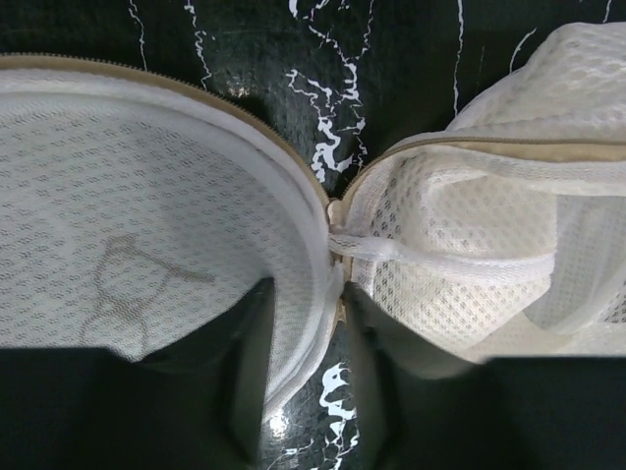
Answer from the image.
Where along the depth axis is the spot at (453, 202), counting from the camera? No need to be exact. 13 cm
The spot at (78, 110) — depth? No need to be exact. 11 cm
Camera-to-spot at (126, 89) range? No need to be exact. 10 cm
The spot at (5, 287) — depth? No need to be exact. 12 cm
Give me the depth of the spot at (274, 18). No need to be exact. 11 cm
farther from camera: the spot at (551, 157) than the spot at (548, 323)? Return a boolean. false
